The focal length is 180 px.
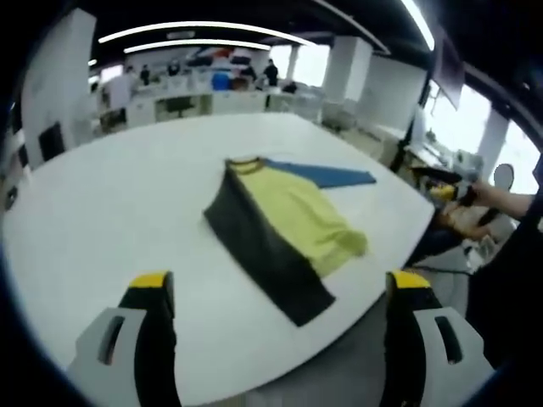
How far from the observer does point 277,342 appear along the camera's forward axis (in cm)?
20.6

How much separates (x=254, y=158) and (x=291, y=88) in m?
2.84

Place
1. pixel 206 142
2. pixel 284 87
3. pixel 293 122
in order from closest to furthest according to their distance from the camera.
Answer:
pixel 206 142 < pixel 293 122 < pixel 284 87

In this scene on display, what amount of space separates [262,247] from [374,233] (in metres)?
0.30

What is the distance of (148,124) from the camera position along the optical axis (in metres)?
1.70

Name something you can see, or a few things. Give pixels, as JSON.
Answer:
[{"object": "large white table", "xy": [102, 213]}]

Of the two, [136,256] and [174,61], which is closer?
[136,256]

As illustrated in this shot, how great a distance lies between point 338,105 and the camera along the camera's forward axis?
3.19 metres

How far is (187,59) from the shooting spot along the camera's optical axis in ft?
14.33

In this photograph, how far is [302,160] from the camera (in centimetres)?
66.9

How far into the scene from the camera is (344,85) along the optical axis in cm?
354.1

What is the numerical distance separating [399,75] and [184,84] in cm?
501.6

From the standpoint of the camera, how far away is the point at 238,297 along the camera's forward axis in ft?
0.84

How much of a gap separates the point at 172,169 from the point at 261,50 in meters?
7.83

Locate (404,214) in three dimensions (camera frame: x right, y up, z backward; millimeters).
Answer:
(436, -54, -516)

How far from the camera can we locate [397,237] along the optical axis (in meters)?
0.42

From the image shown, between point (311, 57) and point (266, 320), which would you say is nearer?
point (266, 320)

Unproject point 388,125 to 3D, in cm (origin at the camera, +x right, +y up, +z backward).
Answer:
(304.6, 201.6, -405.6)
